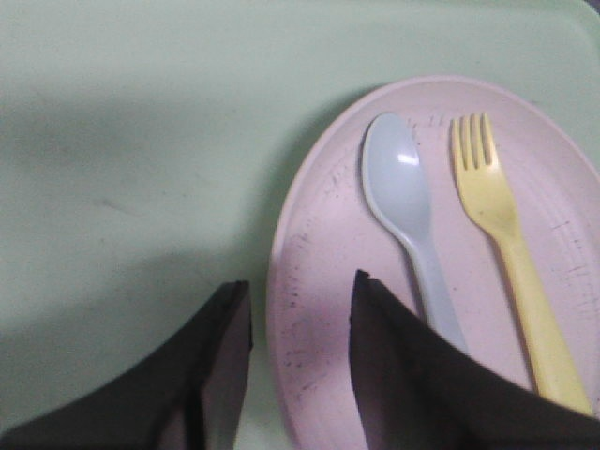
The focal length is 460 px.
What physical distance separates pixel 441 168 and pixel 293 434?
0.436 feet

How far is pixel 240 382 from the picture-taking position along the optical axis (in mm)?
109

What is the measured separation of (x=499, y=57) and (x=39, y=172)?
23.8cm

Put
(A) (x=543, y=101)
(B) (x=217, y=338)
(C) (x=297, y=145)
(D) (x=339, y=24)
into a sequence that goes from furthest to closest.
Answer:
1. (A) (x=543, y=101)
2. (D) (x=339, y=24)
3. (C) (x=297, y=145)
4. (B) (x=217, y=338)

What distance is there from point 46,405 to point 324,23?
18.0 centimetres

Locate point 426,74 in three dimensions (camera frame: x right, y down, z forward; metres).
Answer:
(0.063, -0.065, 0.232)

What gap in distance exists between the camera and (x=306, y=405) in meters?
0.15

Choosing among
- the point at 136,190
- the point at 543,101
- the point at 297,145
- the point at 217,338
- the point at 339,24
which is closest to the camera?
the point at 217,338

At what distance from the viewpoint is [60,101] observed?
0.15 m

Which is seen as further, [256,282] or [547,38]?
[547,38]

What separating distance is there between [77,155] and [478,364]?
0.442ft

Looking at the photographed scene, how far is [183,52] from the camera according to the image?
0.579 feet

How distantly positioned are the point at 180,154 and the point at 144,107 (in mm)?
21

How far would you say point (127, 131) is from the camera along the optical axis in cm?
16.1

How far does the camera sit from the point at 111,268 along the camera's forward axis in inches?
5.87

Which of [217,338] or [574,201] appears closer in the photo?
[217,338]

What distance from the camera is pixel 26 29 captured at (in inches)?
6.06

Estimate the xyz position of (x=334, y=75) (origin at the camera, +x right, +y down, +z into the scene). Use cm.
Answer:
(1.5, -5.7, 20.5)

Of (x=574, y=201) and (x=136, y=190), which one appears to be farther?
(x=574, y=201)

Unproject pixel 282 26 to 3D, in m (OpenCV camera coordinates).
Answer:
(-0.008, -0.076, 0.198)

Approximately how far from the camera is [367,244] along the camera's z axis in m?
0.19

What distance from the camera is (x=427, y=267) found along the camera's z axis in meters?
0.19

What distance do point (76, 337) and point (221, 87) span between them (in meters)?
0.10
